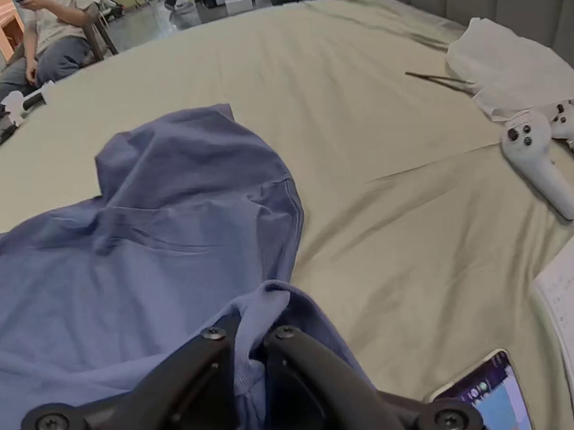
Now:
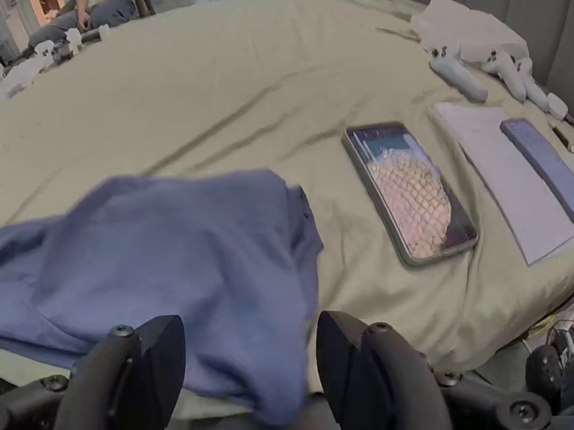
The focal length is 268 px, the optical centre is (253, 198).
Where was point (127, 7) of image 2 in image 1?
[79, 47]
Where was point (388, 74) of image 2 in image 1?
[467, 202]
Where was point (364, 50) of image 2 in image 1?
[415, 137]
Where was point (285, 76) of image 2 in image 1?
[305, 241]
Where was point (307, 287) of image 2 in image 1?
out of view
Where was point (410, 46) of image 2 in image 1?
[466, 109]
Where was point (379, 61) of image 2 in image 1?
[444, 165]
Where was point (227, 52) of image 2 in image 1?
hidden
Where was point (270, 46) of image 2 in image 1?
[263, 140]
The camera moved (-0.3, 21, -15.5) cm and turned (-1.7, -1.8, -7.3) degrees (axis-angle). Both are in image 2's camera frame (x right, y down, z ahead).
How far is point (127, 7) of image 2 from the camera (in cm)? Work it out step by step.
In image 1: (79, 47)
Lens distortion: too large to triangulate
Depth by eye ≈ 109.8 cm
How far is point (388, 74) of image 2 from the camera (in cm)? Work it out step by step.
In image 1: (467, 202)
Lens distortion: too large to triangulate
Depth by eye ≈ 34.4 cm
